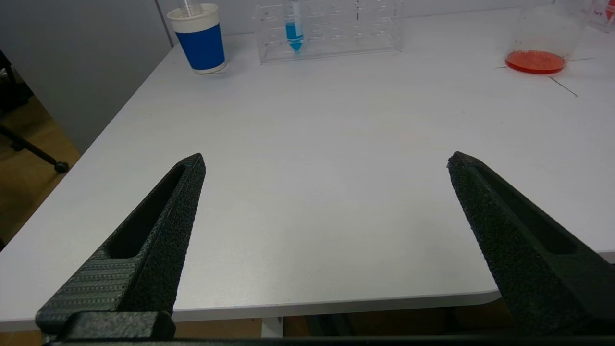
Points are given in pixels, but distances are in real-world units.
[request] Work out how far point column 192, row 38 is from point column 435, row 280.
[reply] 47.9 cm
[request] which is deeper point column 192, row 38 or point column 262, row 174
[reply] point column 192, row 38
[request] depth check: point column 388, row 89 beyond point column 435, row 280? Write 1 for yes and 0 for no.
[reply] 1
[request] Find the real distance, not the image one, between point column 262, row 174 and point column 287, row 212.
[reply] 6.1 cm
